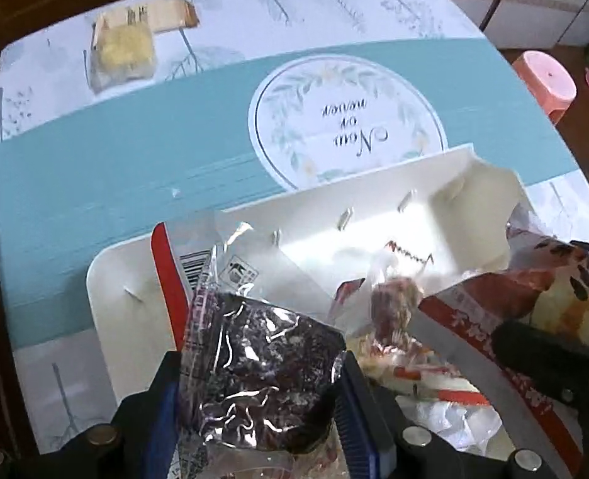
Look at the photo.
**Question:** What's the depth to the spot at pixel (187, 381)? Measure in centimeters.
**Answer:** ~9.6 centimeters

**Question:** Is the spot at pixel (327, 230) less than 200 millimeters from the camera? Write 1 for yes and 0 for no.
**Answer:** 0

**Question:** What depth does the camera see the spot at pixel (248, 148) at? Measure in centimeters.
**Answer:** ~34.3 centimeters

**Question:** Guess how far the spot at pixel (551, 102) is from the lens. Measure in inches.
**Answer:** ~40.5 inches

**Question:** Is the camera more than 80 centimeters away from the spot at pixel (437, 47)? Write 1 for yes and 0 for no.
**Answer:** 0

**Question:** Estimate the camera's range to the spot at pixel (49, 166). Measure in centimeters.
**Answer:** ~31.4 centimeters

